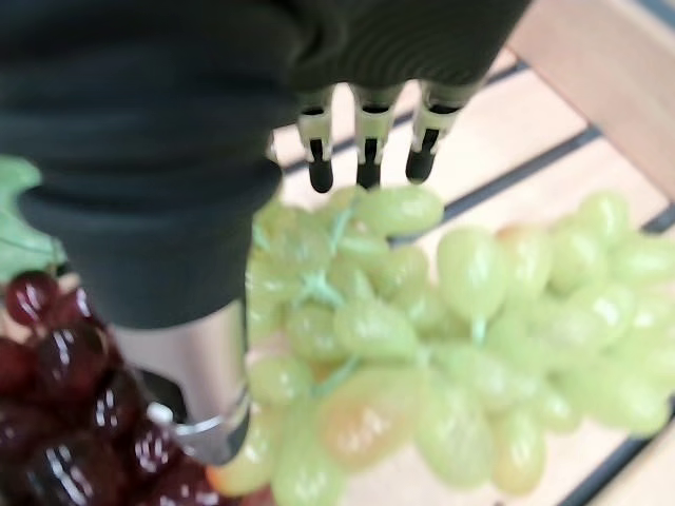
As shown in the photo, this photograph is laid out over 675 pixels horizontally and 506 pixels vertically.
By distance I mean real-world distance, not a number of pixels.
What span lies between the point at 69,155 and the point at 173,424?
0.061 meters

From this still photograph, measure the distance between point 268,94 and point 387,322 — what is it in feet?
0.259

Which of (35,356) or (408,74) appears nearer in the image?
(408,74)

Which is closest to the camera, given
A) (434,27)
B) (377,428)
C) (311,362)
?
(434,27)

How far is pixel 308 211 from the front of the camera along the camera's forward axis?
14.3 centimetres

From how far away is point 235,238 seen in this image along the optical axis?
6.0cm

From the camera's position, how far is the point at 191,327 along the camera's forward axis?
6.4cm

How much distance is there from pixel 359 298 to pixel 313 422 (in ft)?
0.144

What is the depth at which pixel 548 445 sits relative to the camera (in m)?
0.160

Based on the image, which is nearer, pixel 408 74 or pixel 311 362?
pixel 408 74

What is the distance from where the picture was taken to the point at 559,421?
12.0cm

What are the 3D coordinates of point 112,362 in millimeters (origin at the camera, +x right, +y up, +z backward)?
(-85, -38, -135)

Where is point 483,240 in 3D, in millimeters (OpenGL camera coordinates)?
(55, 9, -114)

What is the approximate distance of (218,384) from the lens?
0.243 feet

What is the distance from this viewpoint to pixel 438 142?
139mm

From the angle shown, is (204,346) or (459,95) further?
(459,95)

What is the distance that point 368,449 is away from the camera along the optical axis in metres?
0.093

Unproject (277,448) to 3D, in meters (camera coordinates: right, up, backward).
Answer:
(-0.015, -0.060, -0.110)

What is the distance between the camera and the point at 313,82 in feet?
0.235

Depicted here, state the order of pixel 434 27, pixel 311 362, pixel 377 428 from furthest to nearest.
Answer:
pixel 311 362 → pixel 377 428 → pixel 434 27

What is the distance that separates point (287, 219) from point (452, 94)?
0.239 feet

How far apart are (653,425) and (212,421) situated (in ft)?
0.468

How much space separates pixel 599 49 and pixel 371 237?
23.3cm
